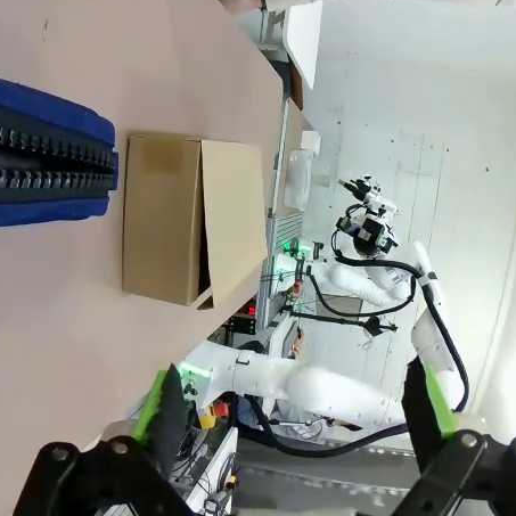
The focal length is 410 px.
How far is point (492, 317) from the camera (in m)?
3.318
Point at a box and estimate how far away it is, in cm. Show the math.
Pixel: (195, 205)
Endpoints: (192, 303), (198, 138)
Size in the image = sqrt((198 - 192)^2 + (303 - 138)^2) = 165 px
True size: about 18.2 cm
Depth = focal length * true size / size in the image = 410 * 18.2 / 165 = 45.2 cm
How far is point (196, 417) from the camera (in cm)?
106.9
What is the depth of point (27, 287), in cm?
30.8
